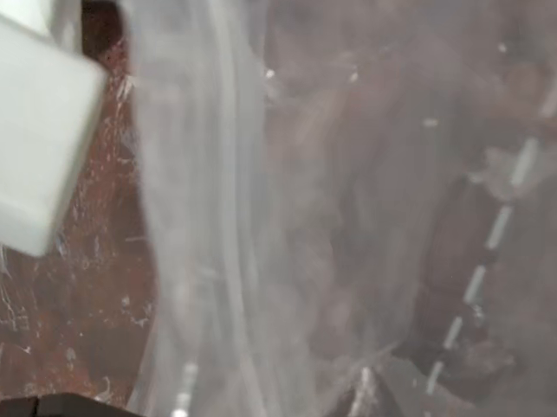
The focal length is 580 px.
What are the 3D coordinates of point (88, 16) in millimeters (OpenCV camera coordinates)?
(-80, -73, 275)

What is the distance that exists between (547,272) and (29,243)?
122 mm

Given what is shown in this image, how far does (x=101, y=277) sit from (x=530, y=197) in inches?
6.66

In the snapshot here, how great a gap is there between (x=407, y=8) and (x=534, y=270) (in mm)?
85

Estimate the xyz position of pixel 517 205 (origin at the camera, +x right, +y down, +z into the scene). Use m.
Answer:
(0.064, 0.000, 0.157)

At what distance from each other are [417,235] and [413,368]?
3.6 centimetres

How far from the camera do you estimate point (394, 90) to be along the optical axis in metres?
0.186

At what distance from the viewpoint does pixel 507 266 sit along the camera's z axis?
0.155m

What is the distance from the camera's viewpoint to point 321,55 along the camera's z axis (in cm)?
20.3

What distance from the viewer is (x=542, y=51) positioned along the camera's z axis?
0.163m

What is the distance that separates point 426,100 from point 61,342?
177 millimetres

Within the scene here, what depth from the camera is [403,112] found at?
0.182 metres

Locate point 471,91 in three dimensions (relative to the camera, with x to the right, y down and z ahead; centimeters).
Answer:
(5.5, -2.9, 17.1)

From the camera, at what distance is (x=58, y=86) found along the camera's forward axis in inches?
4.00

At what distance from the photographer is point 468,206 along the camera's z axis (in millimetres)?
164

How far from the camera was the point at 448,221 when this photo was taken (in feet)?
0.546

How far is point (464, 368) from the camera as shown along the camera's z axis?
0.507 ft
